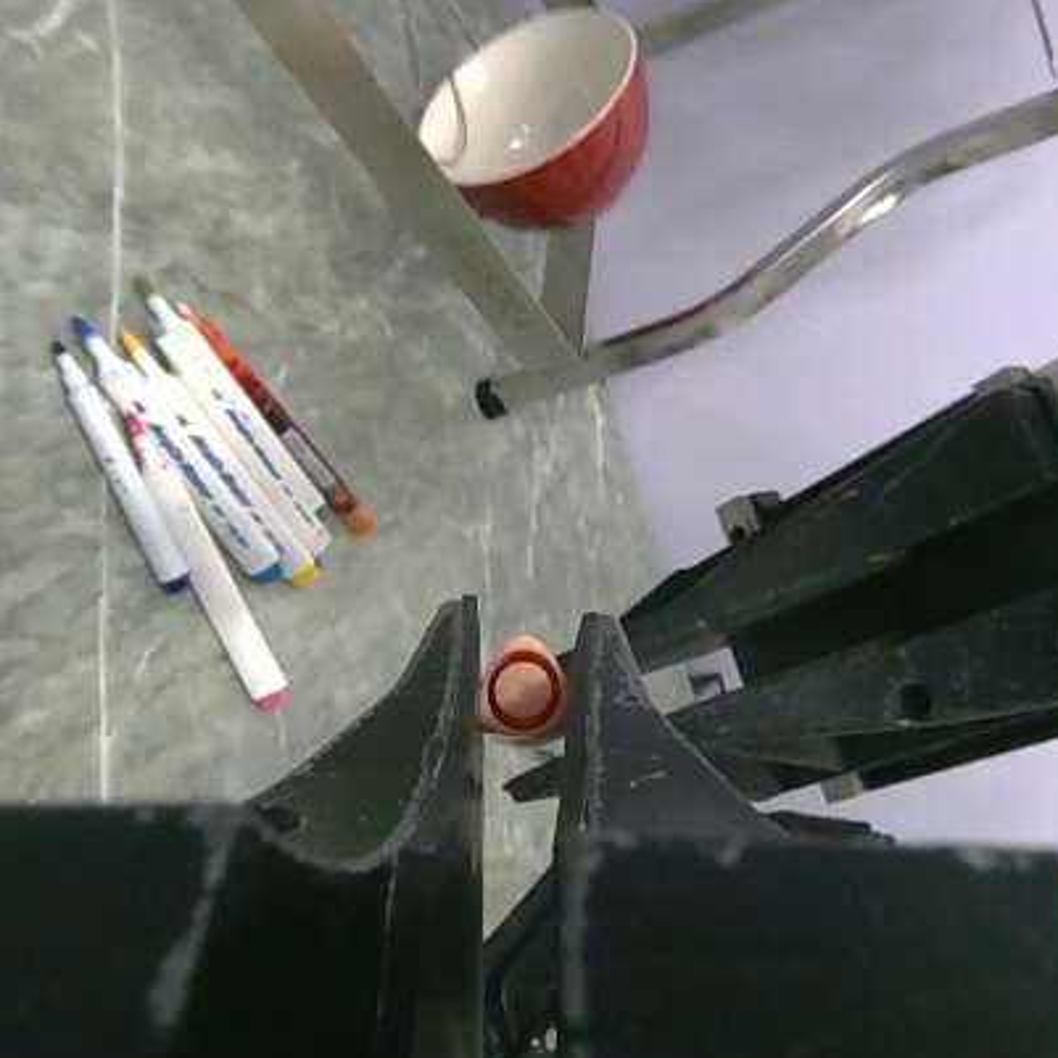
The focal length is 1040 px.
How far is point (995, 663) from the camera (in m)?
0.19
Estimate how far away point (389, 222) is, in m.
0.52
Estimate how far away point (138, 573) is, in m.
0.33
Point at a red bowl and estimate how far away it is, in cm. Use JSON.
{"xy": [531, 127], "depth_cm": 52.5}
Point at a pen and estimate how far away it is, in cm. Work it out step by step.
Position in the image: (141, 510)
Edge pixels: (55, 345), (180, 589)
Span in pixels = sqrt((180 - 55)^2 + (589 - 345)^2) = 274 px
Real span ≈ 8.6 cm
Depth = focal length * real span / span in pixels = 1040 * 8.6 / 274 = 32.6 cm
